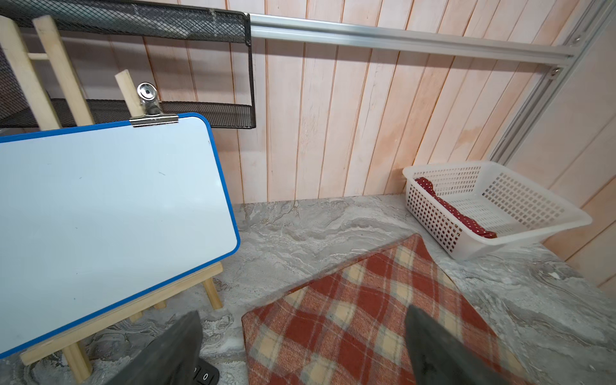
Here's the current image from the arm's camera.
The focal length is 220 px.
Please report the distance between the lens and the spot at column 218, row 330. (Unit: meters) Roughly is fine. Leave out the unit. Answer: 0.34
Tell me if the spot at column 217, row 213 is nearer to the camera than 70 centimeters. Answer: Yes
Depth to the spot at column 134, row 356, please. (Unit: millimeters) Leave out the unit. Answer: 311
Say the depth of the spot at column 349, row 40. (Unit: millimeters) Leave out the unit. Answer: 390
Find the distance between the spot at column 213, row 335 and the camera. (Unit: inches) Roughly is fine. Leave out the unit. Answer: 13
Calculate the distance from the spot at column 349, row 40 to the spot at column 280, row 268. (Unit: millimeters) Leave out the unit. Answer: 424
